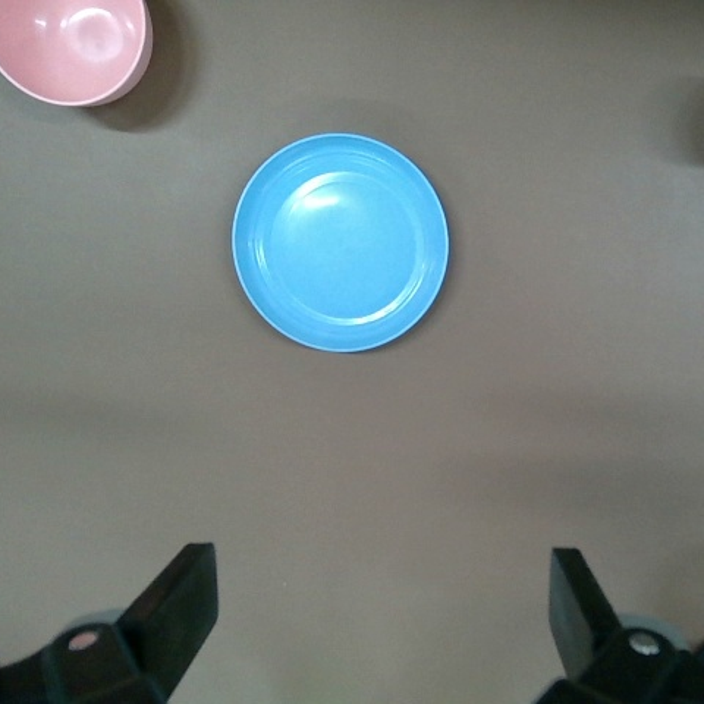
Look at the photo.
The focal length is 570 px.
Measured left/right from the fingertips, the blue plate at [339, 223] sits 2.6in left.
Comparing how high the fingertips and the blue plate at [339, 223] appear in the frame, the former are lower.
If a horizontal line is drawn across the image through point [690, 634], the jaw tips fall above it.
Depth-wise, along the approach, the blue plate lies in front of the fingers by 15.4in.
